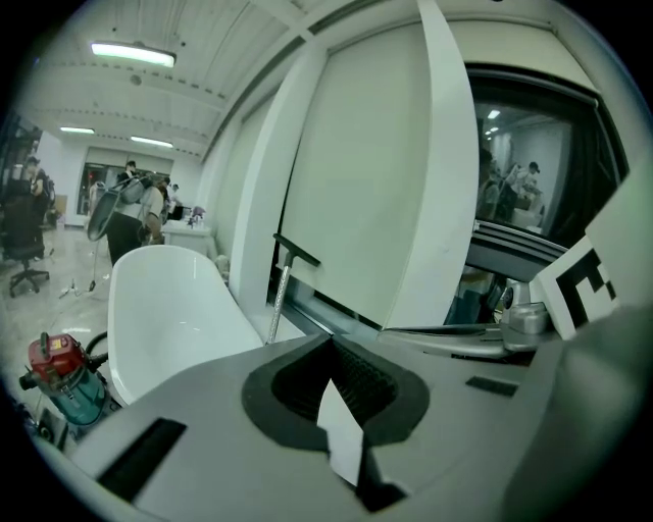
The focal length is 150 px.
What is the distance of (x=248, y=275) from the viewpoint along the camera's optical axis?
2.808 ft

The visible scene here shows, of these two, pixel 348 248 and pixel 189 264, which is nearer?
pixel 348 248

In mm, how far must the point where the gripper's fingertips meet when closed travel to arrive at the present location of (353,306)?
529

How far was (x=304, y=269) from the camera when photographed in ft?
2.583

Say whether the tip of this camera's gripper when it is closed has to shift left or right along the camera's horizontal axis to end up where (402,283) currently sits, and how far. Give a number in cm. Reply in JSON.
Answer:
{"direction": "right", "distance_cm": 12.9}

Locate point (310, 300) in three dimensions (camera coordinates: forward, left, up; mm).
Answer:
(1109, 131, -302)

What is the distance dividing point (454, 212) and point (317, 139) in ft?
2.831

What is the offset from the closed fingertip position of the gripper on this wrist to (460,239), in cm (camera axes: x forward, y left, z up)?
(9.6, -20.9, 8.7)

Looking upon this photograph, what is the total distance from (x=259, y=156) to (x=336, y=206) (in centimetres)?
57.2

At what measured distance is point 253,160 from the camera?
803 millimetres

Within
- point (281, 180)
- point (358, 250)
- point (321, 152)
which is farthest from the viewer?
point (281, 180)

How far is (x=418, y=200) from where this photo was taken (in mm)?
461

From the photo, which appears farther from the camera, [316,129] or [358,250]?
[316,129]

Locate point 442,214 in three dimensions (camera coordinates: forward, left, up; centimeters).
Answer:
(22.5, -19.6, 7.8)

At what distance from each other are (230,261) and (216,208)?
42.48 inches

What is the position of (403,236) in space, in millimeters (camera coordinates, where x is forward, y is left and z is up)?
(497, -259, 81)

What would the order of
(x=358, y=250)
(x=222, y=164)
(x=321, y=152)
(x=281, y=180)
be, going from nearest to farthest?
(x=358, y=250), (x=321, y=152), (x=281, y=180), (x=222, y=164)

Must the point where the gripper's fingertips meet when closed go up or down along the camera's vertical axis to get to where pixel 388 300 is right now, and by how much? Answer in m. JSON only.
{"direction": "down", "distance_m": 0.094}

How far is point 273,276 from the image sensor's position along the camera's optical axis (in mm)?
1273

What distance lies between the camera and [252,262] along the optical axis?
0.856 m

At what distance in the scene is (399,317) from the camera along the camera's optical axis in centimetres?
26.5

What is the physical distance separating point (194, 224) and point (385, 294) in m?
1.973

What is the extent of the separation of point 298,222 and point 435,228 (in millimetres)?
703

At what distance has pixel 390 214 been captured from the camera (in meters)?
0.526

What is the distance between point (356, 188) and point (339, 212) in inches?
5.09

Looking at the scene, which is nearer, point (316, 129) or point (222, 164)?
point (316, 129)

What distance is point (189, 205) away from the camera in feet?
10.412
